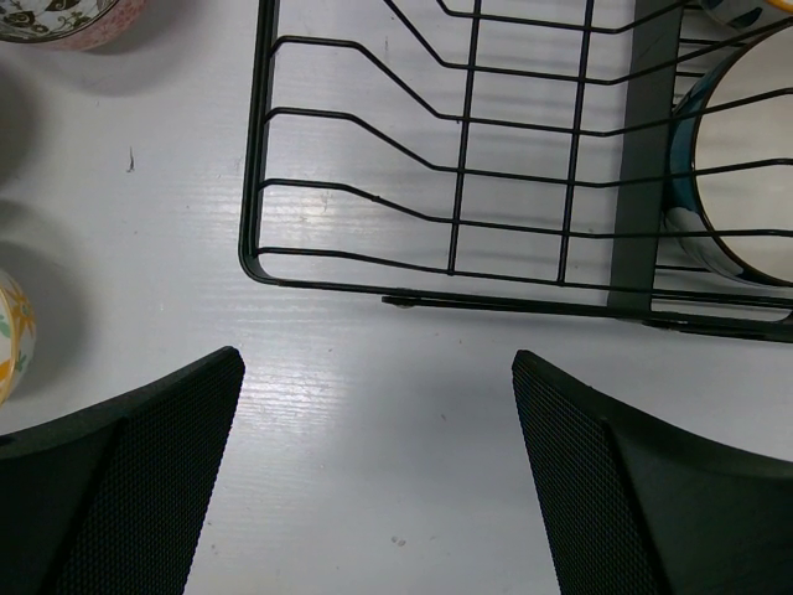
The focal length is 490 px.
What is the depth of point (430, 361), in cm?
29.5
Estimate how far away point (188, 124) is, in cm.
28.6
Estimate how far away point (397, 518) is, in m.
0.301
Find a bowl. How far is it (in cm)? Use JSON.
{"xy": [747, 198], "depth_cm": 20.6}
